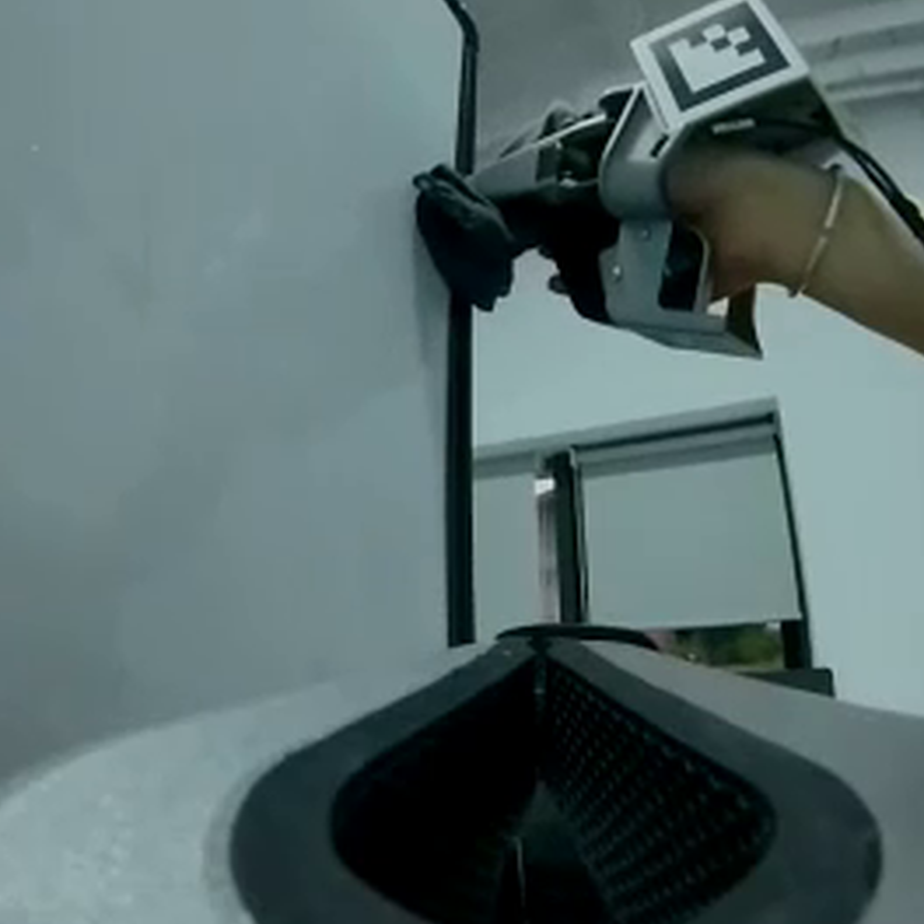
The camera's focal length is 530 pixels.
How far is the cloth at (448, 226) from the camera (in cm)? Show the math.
True span ≈ 7.7 cm
Edges: (413, 191), (510, 287)
Span in pixels = sqrt((510 - 413)^2 + (287 - 191)^2) = 136 px
Depth = focal length * true span / span in pixels = 530 * 7.7 / 136 = 30.0 cm
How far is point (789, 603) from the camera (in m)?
1.461
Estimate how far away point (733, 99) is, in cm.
20.3
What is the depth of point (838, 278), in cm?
20.8
